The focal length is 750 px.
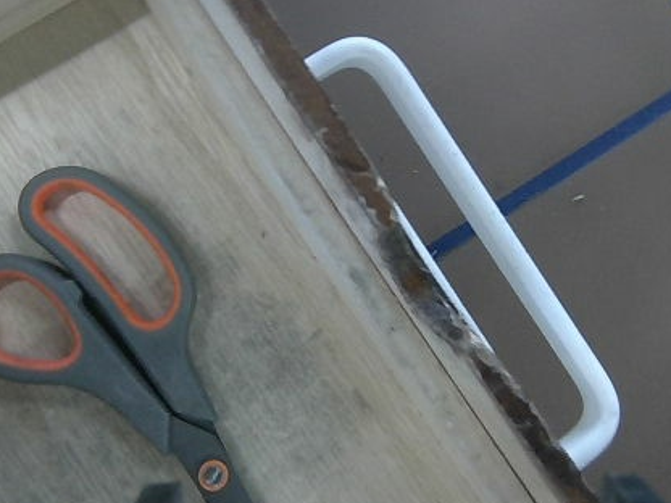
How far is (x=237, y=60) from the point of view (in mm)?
235

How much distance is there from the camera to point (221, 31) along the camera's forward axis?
0.232m

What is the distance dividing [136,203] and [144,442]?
0.278 feet

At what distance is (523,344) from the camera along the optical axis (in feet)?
1.336

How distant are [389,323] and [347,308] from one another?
3.7cm

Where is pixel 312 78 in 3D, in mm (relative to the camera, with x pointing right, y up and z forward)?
(-7, 50, 213)

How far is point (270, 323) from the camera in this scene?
277 mm

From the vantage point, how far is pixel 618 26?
16.19 inches

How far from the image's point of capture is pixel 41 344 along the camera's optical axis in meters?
0.262

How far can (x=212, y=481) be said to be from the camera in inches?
10.41

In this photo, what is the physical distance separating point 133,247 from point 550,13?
0.882 ft

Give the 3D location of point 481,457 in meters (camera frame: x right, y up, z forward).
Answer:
(0.049, -0.069, 0.255)

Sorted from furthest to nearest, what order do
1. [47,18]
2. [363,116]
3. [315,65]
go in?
1. [363,116]
2. [47,18]
3. [315,65]

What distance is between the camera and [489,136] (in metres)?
0.406

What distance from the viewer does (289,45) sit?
0.696 ft

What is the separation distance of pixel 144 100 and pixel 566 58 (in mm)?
245

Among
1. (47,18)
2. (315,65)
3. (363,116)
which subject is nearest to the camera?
(315,65)

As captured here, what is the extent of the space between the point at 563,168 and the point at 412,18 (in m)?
0.116

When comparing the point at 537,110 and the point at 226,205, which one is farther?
the point at 537,110

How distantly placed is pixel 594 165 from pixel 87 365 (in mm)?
287

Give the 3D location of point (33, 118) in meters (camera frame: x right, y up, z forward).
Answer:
(-0.107, 0.047, 0.264)

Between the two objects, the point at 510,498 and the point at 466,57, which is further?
the point at 466,57

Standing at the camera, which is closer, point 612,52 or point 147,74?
point 147,74
